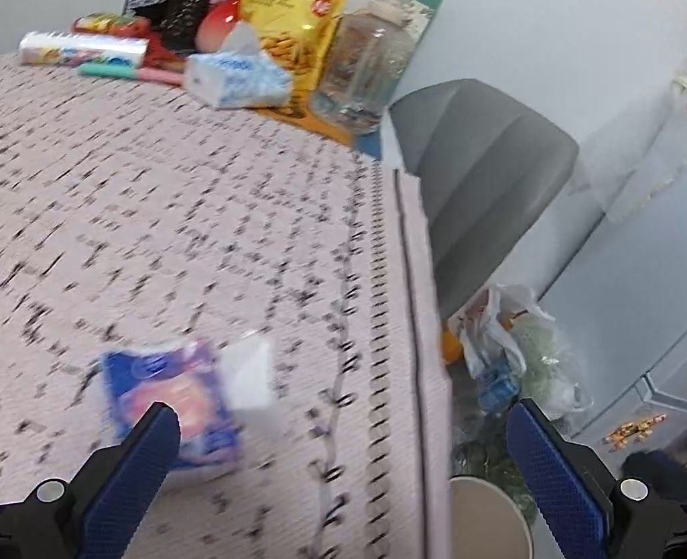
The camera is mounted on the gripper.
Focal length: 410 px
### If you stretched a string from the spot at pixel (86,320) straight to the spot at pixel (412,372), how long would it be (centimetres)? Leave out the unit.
20.8

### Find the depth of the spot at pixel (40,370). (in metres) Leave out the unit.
0.162

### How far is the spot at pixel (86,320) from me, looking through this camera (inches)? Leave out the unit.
7.7

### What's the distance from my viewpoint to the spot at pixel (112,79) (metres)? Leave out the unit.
0.450

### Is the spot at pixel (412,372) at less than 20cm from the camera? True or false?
False.

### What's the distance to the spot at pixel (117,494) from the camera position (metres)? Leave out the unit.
0.070

